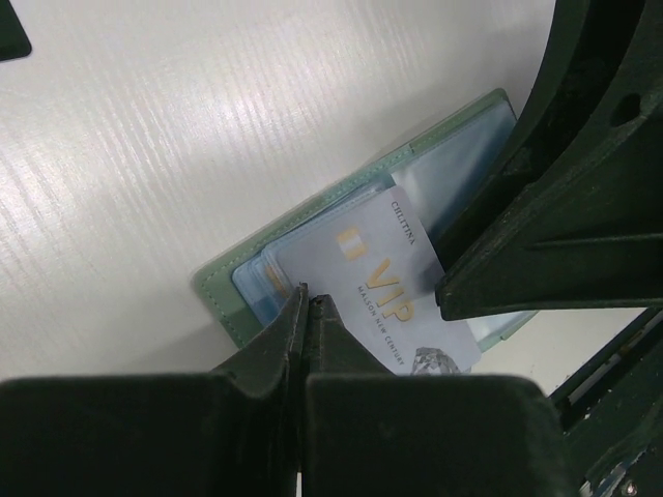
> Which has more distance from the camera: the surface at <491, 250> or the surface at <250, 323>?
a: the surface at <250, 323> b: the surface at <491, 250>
a: the surface at <250, 323>
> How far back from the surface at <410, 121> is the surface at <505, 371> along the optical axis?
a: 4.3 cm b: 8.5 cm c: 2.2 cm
a: 4.3 cm
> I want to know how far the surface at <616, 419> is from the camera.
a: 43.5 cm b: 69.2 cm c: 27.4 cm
c: 27.4 cm
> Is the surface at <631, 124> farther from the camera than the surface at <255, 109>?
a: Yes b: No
b: No
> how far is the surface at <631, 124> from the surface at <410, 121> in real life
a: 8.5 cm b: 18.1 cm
a: 8.5 cm
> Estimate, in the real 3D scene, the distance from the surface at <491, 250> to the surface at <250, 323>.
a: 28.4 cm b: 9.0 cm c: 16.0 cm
b: 9.0 cm
